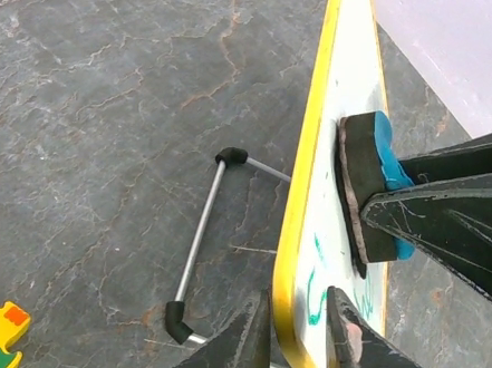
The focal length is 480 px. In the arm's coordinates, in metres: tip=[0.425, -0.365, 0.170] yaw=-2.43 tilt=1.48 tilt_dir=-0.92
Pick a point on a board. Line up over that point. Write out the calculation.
Board: pixel (314, 267)
Where the gripper would land: (296, 300)
Error right in the image: about 0.007 m
Error up in the image: about 0.015 m
Image right, in the arm's axes = (cos(yaw), sin(yaw)) = (cos(-2.43), sin(-2.43)) = (-0.757, -0.653)
Image up, in the arm's axes = (-sin(yaw), cos(yaw)) = (0.653, -0.757)
Move = error right * image right + error up * image up = 0.007 * (-0.757, -0.653) + 0.015 * (0.653, -0.757) = (0.004, -0.016) m
New position = tip + move = (0.425, -0.365) + (0.004, -0.016) = (0.429, -0.381) m
Length of the move = sqrt(0.004^2 + (-0.016)^2) = 0.016 m
Lined up already (within 0.02 m)? 0.016 < 0.02, so yes
